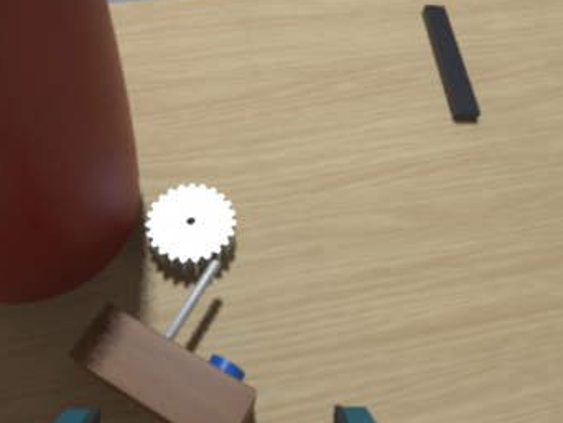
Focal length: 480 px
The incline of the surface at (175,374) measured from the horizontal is 0°.
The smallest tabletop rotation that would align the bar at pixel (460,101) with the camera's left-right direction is 89°.
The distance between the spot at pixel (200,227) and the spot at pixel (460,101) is 18 centimeters.
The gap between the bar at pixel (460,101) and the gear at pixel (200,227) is 16 centimeters.
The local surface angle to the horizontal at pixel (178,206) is 0°.
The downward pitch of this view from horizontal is 59°.
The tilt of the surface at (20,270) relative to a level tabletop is 85°.
